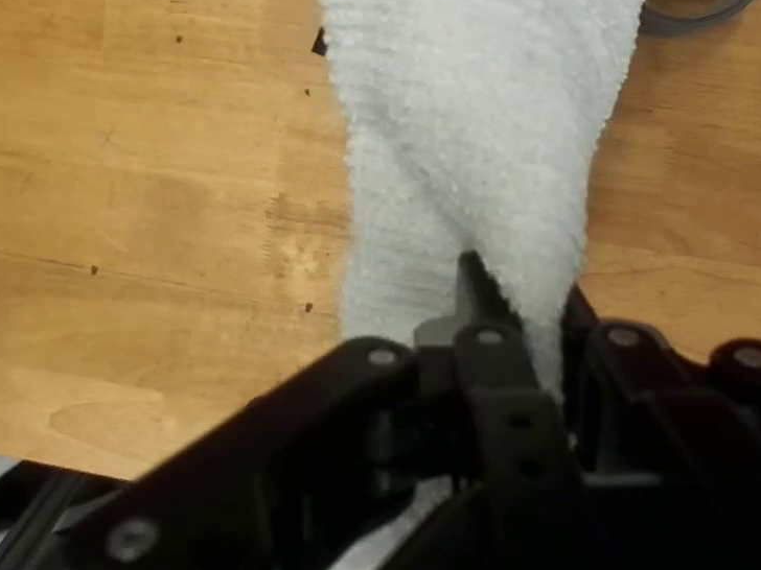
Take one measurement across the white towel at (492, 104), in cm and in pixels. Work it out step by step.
Actual size ~ 6.3 cm
Edges: (340, 104), (614, 104)
Size in pixels = 614 - 340 = 274 px
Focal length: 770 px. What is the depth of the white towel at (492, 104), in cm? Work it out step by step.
Depth = focal length * actual size / size in pixels = 770 * 6.3 / 274 = 17.7 cm
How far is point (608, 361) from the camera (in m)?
0.122
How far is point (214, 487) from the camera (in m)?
0.091
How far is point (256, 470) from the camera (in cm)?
9.4
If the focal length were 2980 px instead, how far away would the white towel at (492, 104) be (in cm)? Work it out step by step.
Depth = focal length * actual size / size in pixels = 2980 * 6.3 / 274 = 68.5 cm
